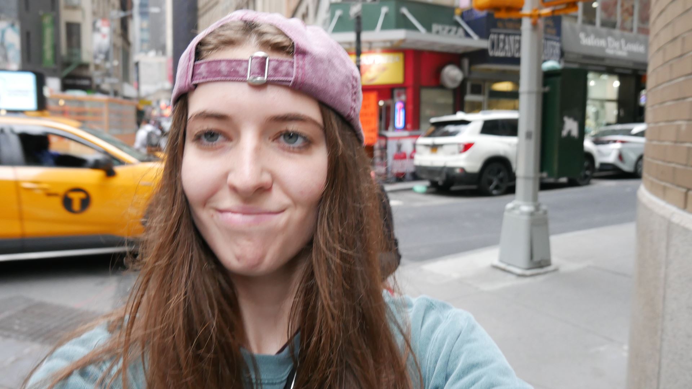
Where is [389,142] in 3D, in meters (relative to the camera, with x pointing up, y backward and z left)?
(1.54, -15.66, -1.30)

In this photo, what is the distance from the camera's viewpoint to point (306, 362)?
1.22 m

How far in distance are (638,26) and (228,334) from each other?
26349 millimetres

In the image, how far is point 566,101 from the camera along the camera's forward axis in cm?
586

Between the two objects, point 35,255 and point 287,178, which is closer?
point 287,178

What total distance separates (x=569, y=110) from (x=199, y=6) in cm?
433

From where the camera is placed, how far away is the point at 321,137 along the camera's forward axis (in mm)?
1270

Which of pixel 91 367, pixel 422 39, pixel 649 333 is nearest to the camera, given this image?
pixel 91 367

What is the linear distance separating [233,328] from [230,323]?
0.6 inches

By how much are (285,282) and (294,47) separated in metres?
0.59

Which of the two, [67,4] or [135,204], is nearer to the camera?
[135,204]

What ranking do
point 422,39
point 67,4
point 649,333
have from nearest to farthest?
point 649,333 < point 422,39 < point 67,4

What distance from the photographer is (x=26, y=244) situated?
5.79 meters

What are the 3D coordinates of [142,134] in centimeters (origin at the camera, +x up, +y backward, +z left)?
(175, -1544, 596)

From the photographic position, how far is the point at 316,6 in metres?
21.9

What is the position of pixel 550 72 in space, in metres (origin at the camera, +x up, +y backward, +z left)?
(1.37, -5.95, -2.31)

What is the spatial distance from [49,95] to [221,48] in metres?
17.1

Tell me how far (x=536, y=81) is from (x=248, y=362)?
5361 millimetres

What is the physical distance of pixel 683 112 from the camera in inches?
99.0

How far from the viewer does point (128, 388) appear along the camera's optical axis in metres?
1.18

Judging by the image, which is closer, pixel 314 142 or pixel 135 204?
pixel 314 142

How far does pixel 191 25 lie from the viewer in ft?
12.2

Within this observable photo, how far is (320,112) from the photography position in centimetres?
127
